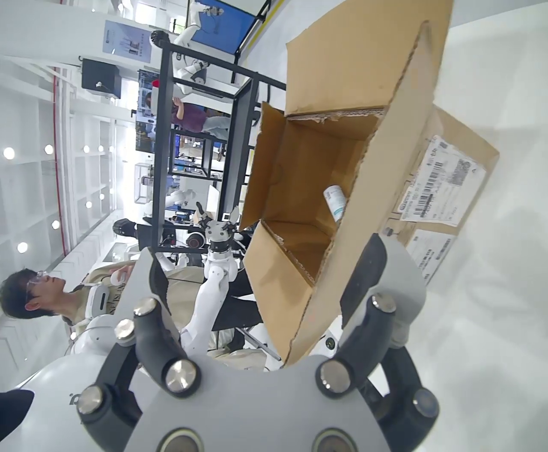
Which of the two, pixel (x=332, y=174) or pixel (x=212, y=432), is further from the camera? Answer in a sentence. That would be pixel (x=332, y=174).
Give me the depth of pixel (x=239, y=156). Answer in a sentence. I'd say 92.4 cm.
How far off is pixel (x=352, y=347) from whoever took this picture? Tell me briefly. Somewhere near 6.2 cm.
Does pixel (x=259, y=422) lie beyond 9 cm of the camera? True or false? false
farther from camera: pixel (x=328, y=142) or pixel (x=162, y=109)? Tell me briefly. Farther: pixel (x=162, y=109)
